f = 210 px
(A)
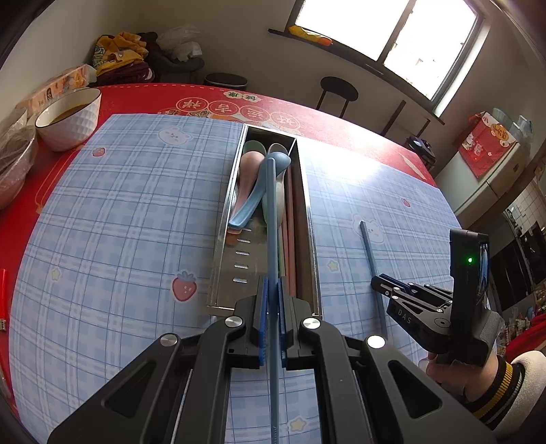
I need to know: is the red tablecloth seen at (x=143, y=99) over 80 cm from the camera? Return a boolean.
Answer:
false
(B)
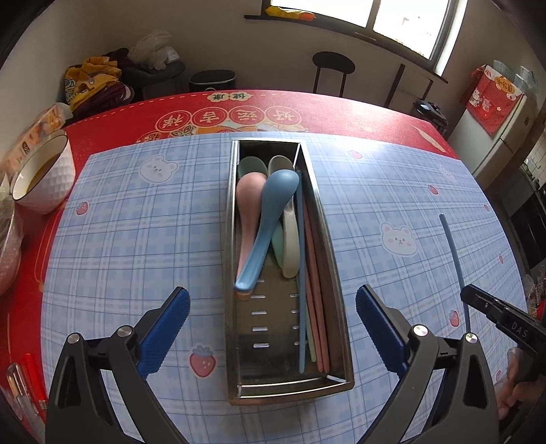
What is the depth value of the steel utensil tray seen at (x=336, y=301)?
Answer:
15.9 cm
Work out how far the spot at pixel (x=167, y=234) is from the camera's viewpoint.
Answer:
21.5 cm
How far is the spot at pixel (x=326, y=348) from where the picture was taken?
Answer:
16.1 cm
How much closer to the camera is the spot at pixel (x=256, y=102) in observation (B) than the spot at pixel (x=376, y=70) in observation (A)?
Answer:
56.8 cm
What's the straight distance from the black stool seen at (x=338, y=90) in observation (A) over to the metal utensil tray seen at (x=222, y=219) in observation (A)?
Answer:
124.6 cm
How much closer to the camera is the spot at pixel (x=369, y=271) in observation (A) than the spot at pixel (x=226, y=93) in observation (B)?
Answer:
16.4 cm
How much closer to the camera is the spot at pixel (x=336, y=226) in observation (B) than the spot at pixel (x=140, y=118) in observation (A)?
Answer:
7.0 cm
